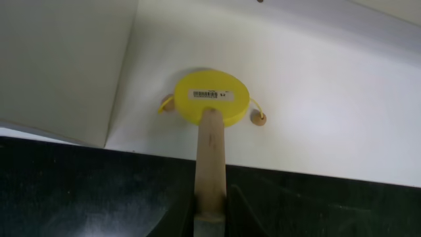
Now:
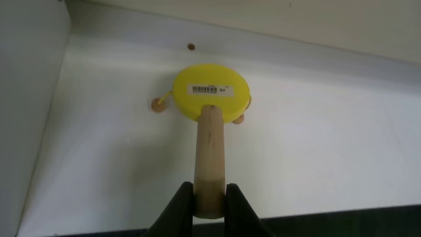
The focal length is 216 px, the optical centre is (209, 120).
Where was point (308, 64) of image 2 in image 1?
[375, 32]
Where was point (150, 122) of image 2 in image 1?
[215, 66]
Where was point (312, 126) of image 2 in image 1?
[365, 97]
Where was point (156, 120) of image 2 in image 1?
[221, 65]
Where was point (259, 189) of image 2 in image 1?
[306, 146]
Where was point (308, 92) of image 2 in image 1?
[369, 62]
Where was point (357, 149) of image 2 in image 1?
[405, 127]
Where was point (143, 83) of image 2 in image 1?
[211, 27]
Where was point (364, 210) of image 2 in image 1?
[398, 184]
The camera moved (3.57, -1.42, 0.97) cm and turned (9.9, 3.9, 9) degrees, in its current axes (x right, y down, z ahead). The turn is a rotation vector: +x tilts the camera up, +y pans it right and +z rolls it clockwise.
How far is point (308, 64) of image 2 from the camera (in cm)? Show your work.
In image 1: (375, 32)
Lens distortion: small
With the camera's turn undone = (375, 32) rotated by (-9.9, -3.9, -9) degrees = (333, 55)
Disparity in x = 333 - 308 = 25 px
Pixels from centre = 333 - 209 = 124 px
Depth = (focal length × move right - pixels from centre × move ahead) / disparity = (216 × 3.57 - 124 × 0.97) / 25 = (771.12 - 120.28) / 25 = 650.84 / 25 = 26.0 cm
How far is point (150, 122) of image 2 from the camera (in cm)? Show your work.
In image 1: (215, 66)
Lens distortion: small
With the camera's turn undone = (215, 66) rotated by (-9.9, -3.9, -9) degrees = (195, 105)
Disparity in x = 195 - 150 = 45 px
Pixels from centre = 195 - 209 = -14 px
Depth = (focal length × move right - pixels from centre × move ahead) / disparity = (216 × 3.57 - (-14) × 0.97) / 45 = (771.12 - (-13.58)) / 45 = 784.7 / 45 = 17.4 cm
